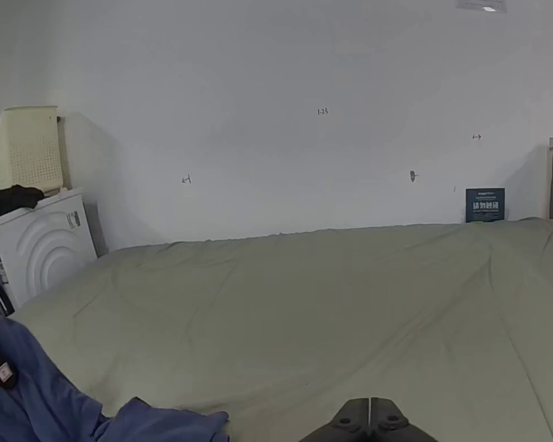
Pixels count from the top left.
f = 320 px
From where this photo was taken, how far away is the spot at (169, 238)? 153.2 centimeters.
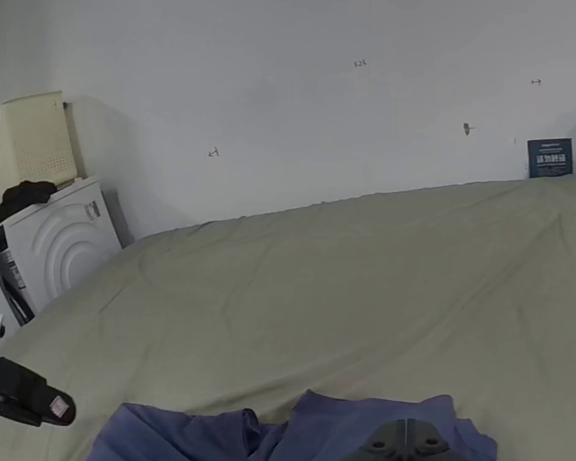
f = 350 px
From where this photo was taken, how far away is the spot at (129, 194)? 166.0 centimeters.
